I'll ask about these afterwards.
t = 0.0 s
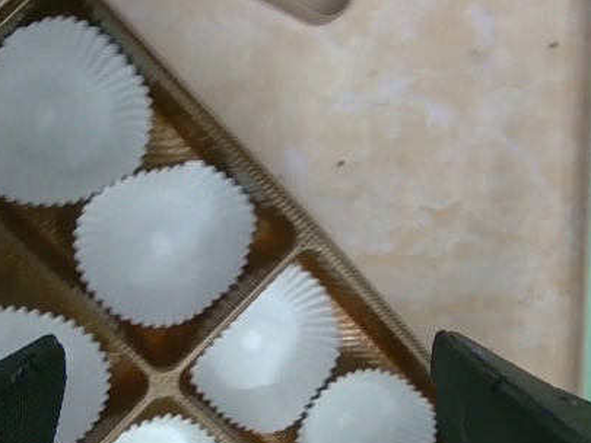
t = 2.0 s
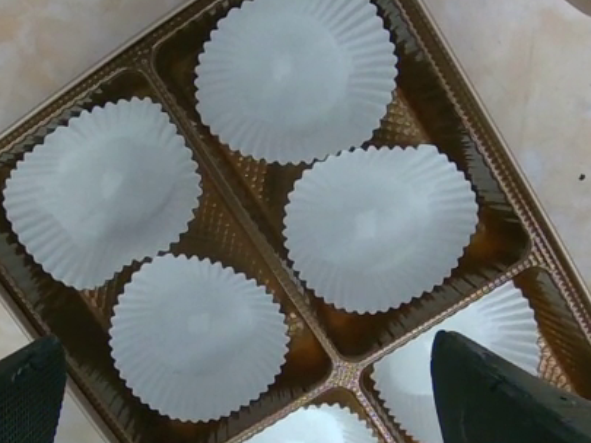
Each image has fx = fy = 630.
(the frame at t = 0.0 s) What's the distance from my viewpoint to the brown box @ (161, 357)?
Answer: 29 cm.
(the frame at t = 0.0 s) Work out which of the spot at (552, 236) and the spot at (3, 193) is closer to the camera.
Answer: The spot at (3, 193).
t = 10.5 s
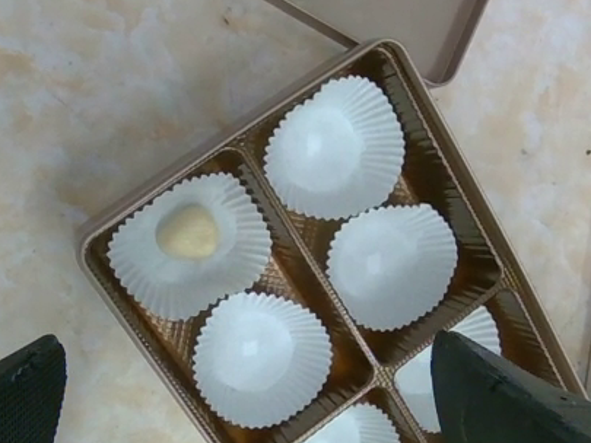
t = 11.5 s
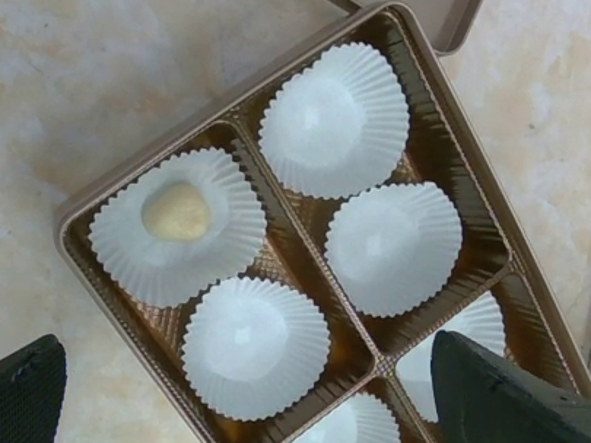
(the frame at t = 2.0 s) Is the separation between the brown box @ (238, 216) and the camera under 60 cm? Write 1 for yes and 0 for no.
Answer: 1
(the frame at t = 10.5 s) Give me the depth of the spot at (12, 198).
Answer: 33 cm.
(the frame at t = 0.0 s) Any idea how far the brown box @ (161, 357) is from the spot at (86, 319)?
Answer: 4 cm.
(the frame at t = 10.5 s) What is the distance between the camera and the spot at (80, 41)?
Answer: 34 cm.
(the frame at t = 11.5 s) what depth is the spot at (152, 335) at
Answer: 31 cm.
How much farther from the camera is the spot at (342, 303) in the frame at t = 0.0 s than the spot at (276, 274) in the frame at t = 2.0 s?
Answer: 5 cm.
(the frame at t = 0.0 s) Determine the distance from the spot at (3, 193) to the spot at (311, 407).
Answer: 19 cm.
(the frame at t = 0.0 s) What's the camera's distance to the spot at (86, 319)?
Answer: 29 cm.
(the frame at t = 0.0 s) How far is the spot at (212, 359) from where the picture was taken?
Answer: 30 cm.
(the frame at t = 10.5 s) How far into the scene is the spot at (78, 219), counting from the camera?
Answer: 34 cm.
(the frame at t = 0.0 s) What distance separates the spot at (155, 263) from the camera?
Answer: 30 cm.
